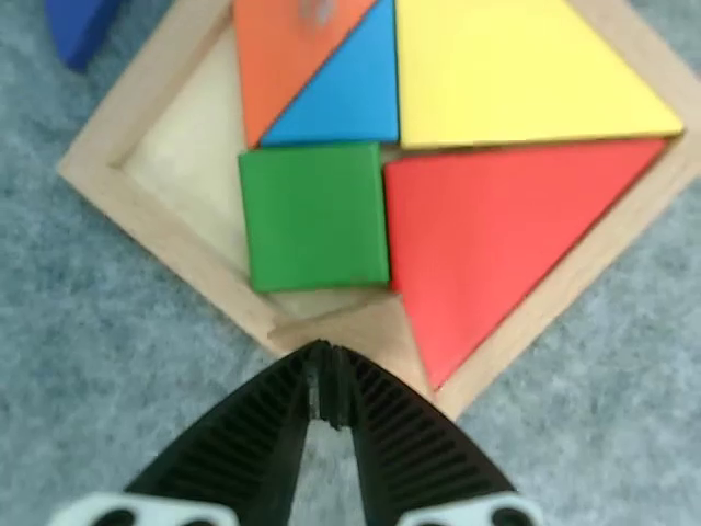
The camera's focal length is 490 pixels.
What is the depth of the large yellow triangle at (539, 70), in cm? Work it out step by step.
Actual span: about 5.4 cm
Edges: (399, 75), (629, 67)
Span in pixels = sqrt((629 - 399)^2 + (75 - 67)^2) = 230 px
Distance = focal length * actual span / span in pixels = 490 * 5.4 / 230 = 11.5 cm
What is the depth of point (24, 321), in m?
0.142
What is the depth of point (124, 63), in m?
0.129
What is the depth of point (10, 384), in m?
0.145
